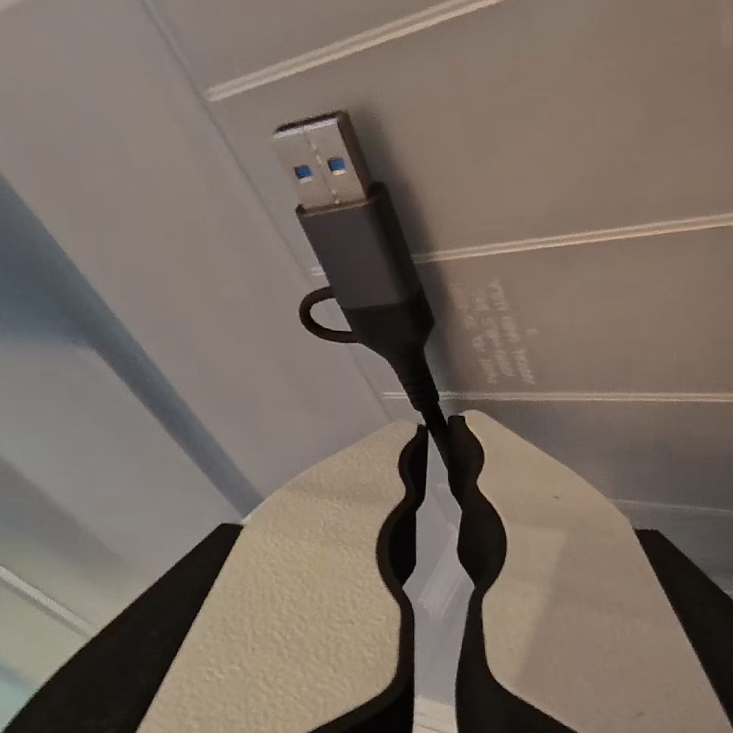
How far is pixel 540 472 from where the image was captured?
0.103m

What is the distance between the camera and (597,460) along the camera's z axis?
13.3 centimetres

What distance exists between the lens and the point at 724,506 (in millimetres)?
123

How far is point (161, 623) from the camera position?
0.078 m

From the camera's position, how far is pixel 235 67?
11.4 centimetres
